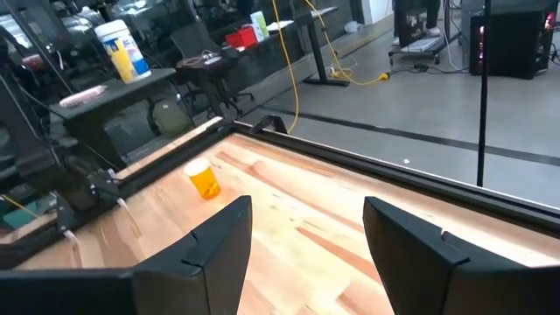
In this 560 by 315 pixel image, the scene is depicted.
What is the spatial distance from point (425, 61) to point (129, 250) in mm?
3471

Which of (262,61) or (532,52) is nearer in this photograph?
(532,52)

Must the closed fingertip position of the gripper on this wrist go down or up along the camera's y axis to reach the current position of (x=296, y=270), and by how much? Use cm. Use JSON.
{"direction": "down", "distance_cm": 11.7}

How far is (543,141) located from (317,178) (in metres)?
1.839

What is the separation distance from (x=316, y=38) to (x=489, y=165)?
7.526 ft

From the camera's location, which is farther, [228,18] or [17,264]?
[228,18]

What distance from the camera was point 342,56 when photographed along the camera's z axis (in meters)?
4.008

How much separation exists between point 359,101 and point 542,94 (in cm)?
137.8

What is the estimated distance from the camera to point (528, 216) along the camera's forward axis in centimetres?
29.0

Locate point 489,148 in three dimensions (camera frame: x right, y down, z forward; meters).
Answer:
(1.241, -0.058, 1.712)

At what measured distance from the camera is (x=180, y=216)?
50.6cm

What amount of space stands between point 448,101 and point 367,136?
77.2 cm

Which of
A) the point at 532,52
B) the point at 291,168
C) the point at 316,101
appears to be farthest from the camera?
the point at 316,101

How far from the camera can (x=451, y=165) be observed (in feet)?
5.530

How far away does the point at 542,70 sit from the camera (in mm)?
2289

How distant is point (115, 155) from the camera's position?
3.527ft

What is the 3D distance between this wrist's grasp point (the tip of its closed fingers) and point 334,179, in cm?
36.0

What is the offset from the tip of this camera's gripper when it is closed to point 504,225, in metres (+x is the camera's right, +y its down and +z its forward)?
(0.227, 0.055, 0.196)

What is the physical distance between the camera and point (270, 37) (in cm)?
254.5

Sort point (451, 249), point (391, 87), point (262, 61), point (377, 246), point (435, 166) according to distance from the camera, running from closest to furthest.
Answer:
1. point (451, 249)
2. point (377, 246)
3. point (435, 166)
4. point (391, 87)
5. point (262, 61)

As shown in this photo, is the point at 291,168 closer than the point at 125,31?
Yes

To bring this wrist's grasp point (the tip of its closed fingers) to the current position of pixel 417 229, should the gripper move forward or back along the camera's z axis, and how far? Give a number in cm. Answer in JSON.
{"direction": "back", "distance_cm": 3.3}

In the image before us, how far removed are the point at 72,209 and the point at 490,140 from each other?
211.1cm

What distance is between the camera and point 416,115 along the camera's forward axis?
7.476ft

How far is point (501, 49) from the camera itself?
2.346 m

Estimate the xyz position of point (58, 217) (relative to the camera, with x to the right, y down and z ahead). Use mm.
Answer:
(-475, 124, 588)

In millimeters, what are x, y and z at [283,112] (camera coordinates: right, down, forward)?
(-15, -505, 3159)
